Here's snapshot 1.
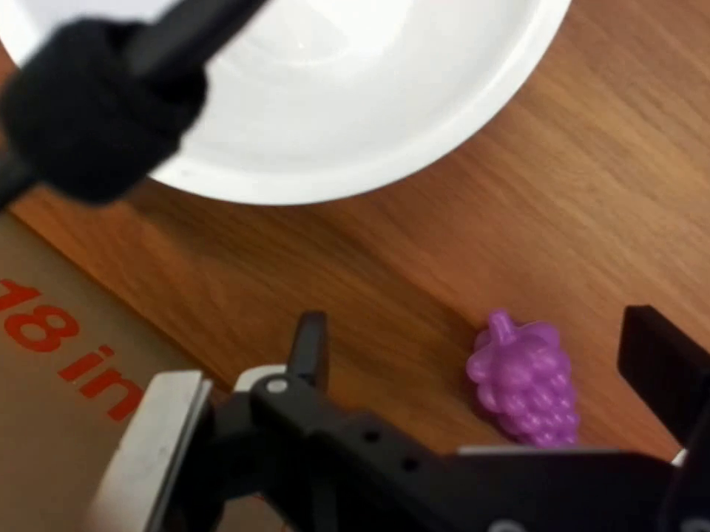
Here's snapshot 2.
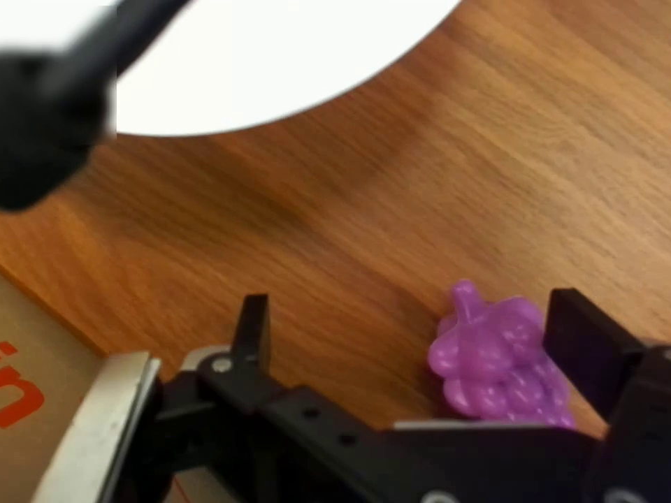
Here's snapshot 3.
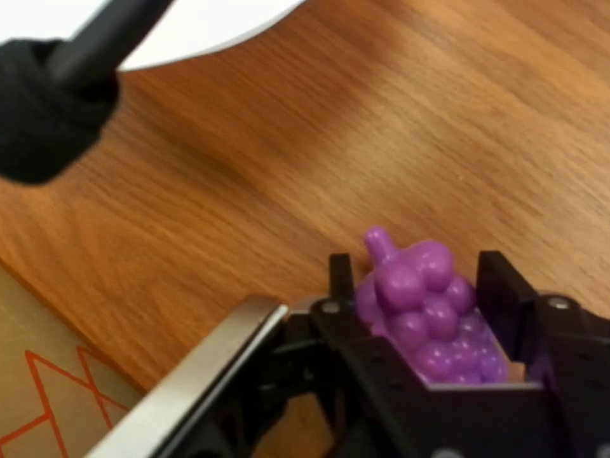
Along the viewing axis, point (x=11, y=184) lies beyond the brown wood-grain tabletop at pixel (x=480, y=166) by 3 cm.
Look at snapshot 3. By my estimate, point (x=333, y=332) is 11 cm from the camera.
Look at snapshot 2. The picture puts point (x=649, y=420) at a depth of 9 cm.
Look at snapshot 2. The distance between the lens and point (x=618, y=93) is 21 cm.
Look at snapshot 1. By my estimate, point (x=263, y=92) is 24 cm from the camera.
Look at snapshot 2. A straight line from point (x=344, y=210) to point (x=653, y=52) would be 14 cm long.
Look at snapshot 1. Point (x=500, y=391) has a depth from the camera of 23 cm.
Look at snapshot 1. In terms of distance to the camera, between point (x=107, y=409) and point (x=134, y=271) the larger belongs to point (x=134, y=271).
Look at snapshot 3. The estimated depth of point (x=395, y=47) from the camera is 21 cm.
